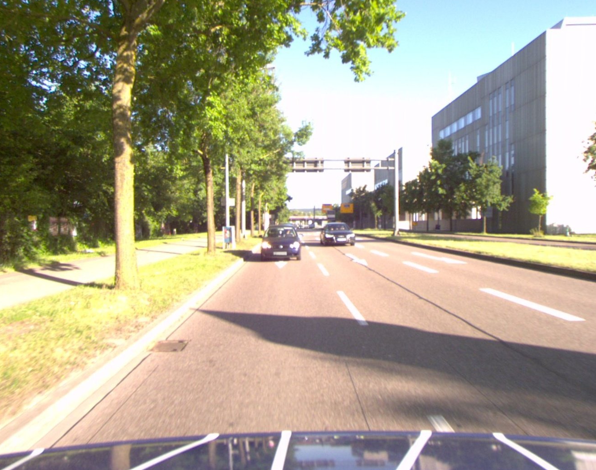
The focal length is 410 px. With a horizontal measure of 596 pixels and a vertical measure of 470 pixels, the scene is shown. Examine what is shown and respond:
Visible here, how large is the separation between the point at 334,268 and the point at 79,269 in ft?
27.9

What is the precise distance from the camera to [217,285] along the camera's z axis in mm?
10706

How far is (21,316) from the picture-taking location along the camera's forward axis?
6.98 metres

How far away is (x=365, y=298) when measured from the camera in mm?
9004

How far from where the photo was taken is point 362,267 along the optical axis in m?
14.5

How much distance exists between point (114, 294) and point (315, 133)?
804 inches

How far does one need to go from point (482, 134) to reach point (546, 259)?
56.3 meters

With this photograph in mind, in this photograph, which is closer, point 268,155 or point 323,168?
point 268,155

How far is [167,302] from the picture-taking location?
7.88 m

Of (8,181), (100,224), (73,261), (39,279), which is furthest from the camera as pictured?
(100,224)

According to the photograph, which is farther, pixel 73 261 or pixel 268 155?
pixel 268 155

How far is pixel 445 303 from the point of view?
27.2 feet

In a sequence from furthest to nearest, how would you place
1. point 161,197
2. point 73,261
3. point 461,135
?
point 461,135 > point 161,197 > point 73,261

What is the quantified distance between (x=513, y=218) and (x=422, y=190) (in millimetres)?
16146

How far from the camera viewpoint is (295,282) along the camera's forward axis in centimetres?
1155

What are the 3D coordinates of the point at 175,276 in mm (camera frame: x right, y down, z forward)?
(-3456, 1156, 11547)

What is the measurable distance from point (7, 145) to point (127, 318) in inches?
386

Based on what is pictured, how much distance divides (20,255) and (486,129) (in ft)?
209

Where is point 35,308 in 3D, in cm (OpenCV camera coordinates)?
(-488, 136, 757)

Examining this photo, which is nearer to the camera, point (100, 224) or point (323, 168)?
point (100, 224)

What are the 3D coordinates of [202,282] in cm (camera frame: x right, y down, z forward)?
(-245, 121, 1049)

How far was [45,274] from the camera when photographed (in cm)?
1225

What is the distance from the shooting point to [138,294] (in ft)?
27.8
